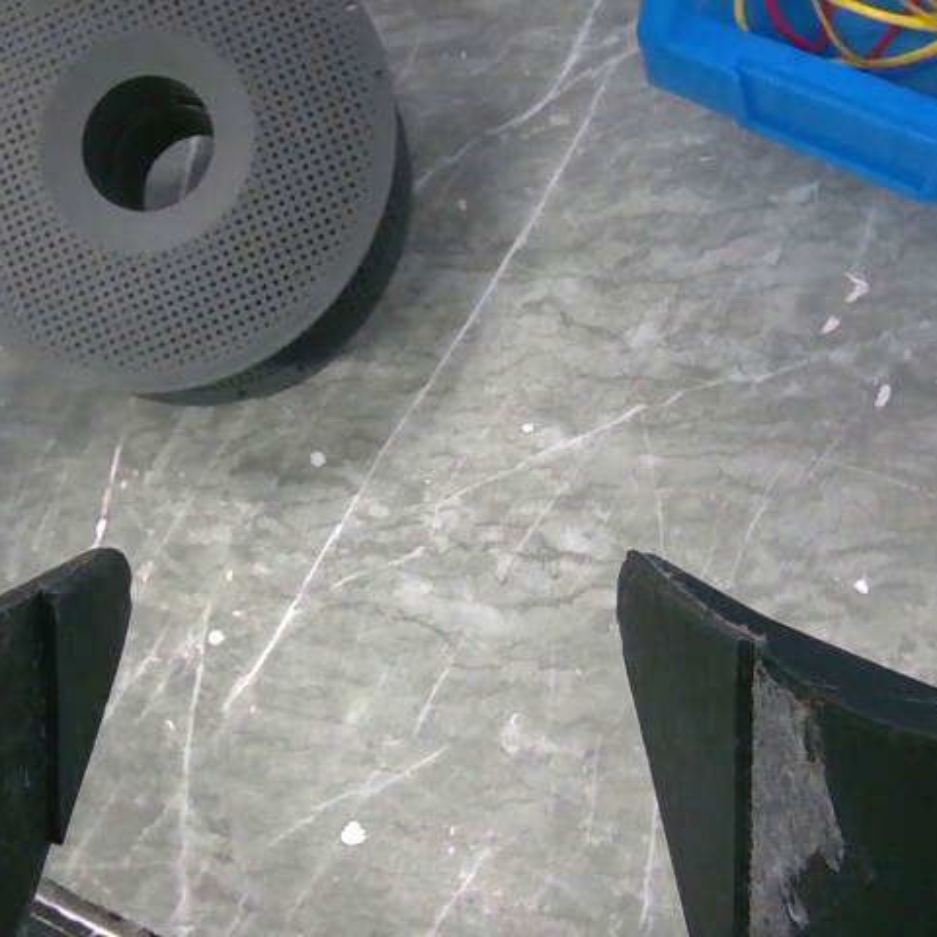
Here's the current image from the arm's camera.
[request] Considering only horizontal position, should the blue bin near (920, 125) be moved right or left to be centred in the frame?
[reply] left
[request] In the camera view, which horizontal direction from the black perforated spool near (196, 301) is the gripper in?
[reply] right
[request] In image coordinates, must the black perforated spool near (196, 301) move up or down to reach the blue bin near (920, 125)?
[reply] up
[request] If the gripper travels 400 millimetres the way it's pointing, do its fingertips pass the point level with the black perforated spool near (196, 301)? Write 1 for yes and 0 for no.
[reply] 1
